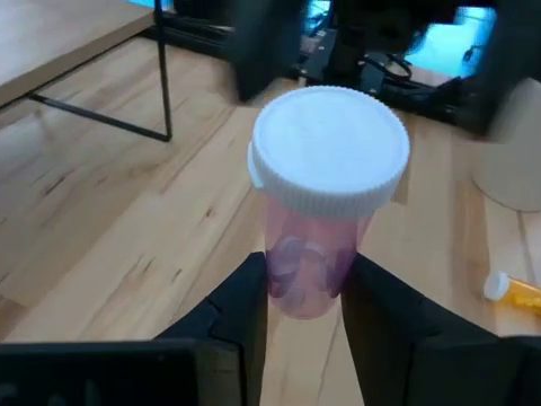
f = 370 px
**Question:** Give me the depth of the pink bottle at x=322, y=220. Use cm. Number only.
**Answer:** 6.6

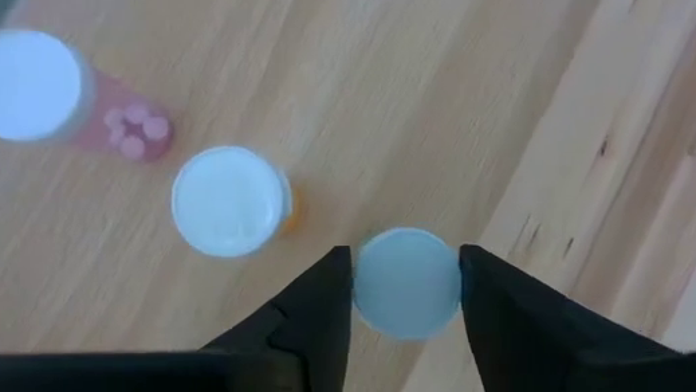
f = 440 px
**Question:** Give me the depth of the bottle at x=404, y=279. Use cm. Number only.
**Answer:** 10.0

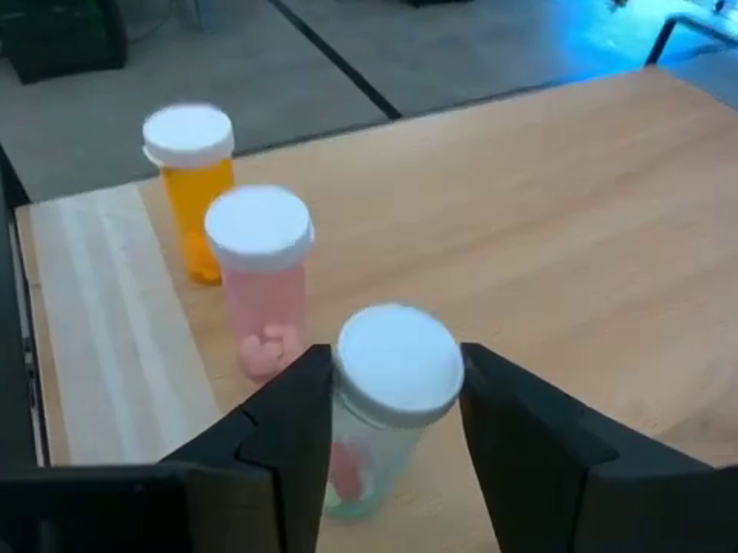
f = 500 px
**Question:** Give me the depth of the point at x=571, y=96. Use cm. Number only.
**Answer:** 31.8

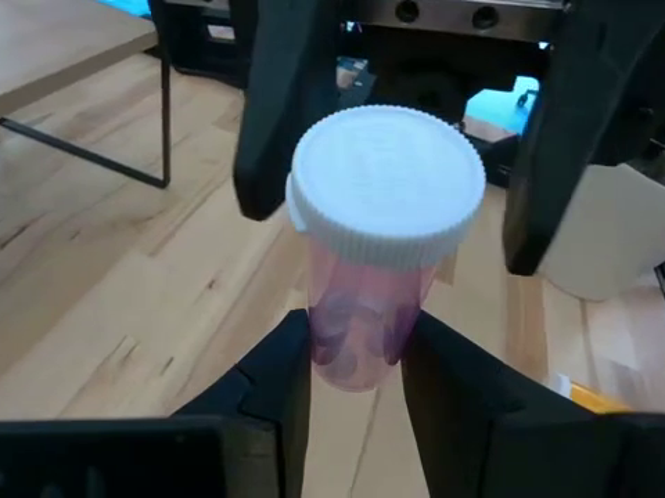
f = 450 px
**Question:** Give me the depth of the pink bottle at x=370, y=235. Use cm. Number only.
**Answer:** 5.9

